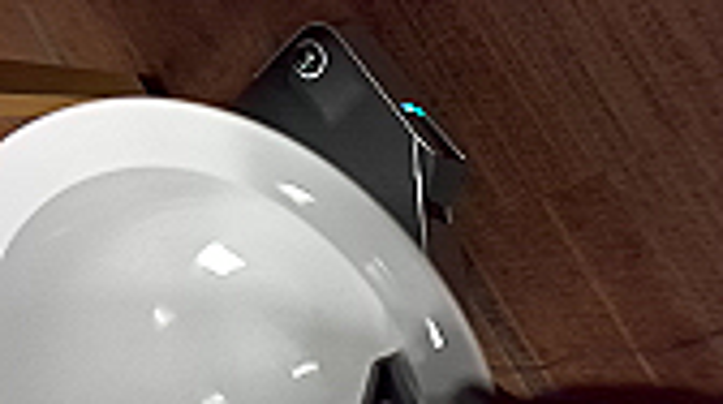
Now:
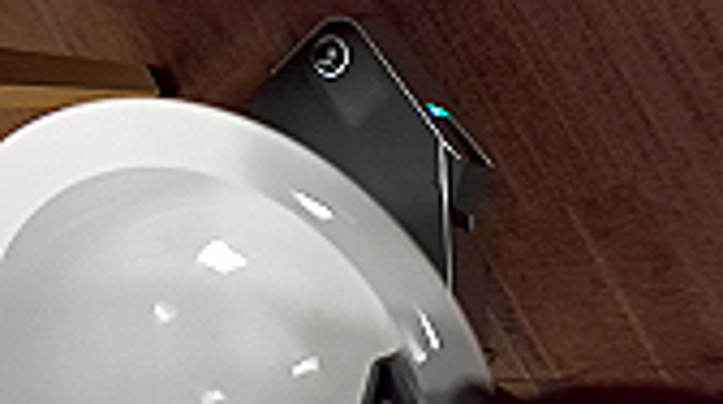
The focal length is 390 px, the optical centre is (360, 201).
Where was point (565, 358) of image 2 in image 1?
[547, 347]
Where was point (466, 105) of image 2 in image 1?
[445, 106]
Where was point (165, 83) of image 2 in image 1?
[156, 91]
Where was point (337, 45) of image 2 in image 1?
[316, 48]
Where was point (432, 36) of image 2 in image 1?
[409, 40]
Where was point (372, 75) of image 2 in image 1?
[347, 75]
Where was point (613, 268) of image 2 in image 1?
[588, 257]
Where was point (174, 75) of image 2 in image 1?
[164, 83]
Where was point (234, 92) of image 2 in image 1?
[222, 98]
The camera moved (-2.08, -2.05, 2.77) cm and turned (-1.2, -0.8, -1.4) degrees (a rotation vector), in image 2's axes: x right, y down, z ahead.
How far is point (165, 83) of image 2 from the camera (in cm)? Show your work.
Same point in image 1: (156, 91)
Lens distortion: small
With the camera's turn undone = (156, 91) rotated by (1.2, 0.8, 1.4) degrees = (164, 78)
Parallax in y = 78 − 83 = -5 px, too small to triangulate
Estimated depth ≈ 101.1 cm
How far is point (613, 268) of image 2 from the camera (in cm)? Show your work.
Same point in image 1: (588, 257)
Lens distortion: small
With the camera's turn undone = (588, 257) rotated by (1.2, 0.8, 1.4) degrees = (593, 255)
Parallax in x = 593 − 613 = -20 px
Pixels from centre = 593 − 360 = 233 px
Depth = (focal length × move right − pixels from centre × move ahead) ÷ parallax = (390 × (-2.08) − 233 × 2.77) ÷ (-20) = (-811.2 − 645.41) ÷ (-20) = -1456.61 ÷ (-20) = 72.8 cm
